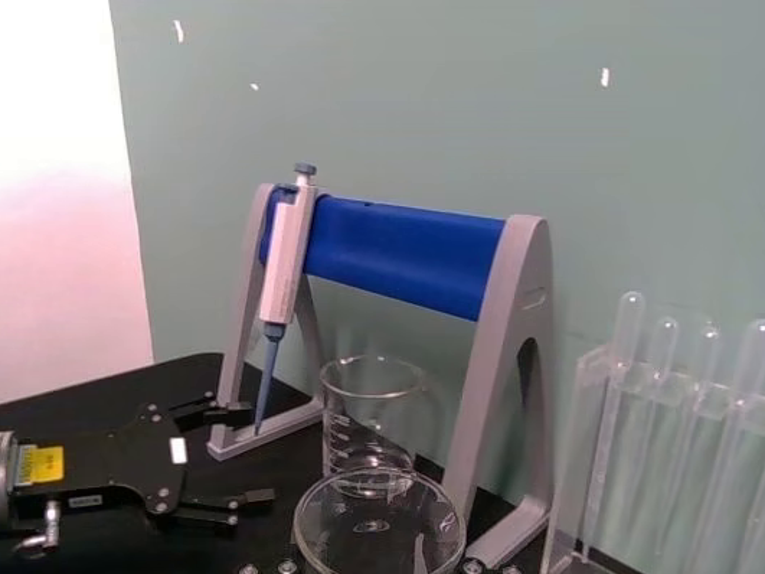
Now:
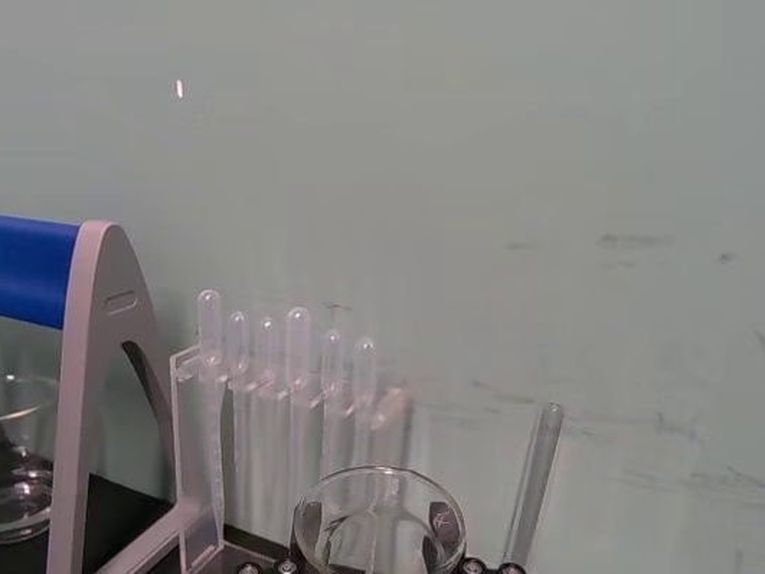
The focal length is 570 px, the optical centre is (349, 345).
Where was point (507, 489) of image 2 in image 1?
out of view
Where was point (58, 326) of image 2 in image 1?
[472, 317]
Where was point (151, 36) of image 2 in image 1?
[582, 26]
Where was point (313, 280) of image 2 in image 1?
[751, 288]
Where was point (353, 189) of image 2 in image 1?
out of view
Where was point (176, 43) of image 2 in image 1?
[612, 31]
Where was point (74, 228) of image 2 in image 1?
[497, 222]
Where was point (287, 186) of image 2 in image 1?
[735, 181]
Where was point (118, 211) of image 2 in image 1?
[506, 206]
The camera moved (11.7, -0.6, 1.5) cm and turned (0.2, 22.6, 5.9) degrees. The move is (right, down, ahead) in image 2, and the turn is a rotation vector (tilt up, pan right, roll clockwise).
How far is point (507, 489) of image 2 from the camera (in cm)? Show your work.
Same point in image 1: out of view, so can't triangulate
Depth by eye ≈ 38.5 cm
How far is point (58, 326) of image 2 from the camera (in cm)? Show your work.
Same point in image 1: (472, 317)
Lens distortion: small
Corrected for the turn = (472, 317) rotated by (-0.2, -22.6, -5.9) degrees = (241, 318)
Disparity in x = 241 − 58 = 183 px
Pixels from centre = 241 − 349 = -108 px
Depth = (focal length × move right − pixels from centre × move ahead) ÷ disparity = (570 × 11.7 − (-108) × 1.5) ÷ 183 = (6669 − (-162)) ÷ 183 = 6831 ÷ 183 = 37.3 cm
